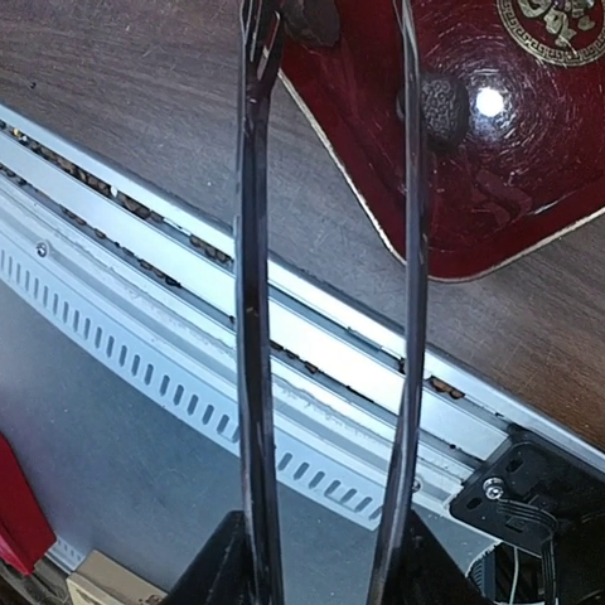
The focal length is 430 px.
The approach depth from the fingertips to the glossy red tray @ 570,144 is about 10.1 centimeters.
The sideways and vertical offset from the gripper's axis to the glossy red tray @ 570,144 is 10.5 centimeters right and 8.6 centimeters up.
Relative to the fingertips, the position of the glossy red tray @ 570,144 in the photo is higher.
